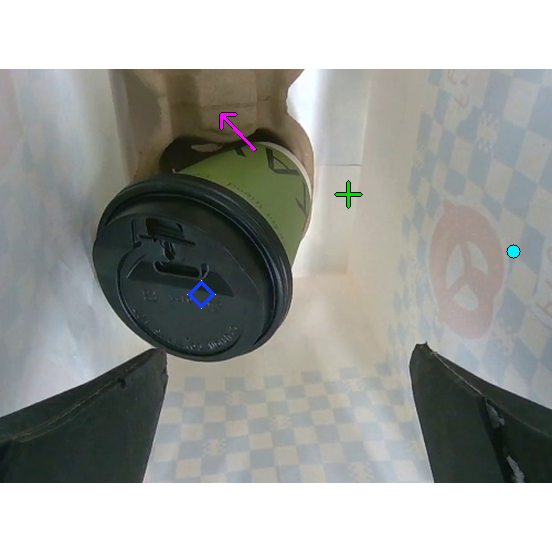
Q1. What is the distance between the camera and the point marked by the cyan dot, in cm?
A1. Around 13.7 centimeters

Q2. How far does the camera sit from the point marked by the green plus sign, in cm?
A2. Around 31.8 centimeters

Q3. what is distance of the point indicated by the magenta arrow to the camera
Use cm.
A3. Around 22.8 centimeters

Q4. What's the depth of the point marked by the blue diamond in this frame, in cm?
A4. Around 17.5 centimeters

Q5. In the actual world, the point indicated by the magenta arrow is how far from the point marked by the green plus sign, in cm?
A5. Around 12.3 centimeters

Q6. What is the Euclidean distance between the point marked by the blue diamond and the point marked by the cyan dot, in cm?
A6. Around 11.4 centimeters

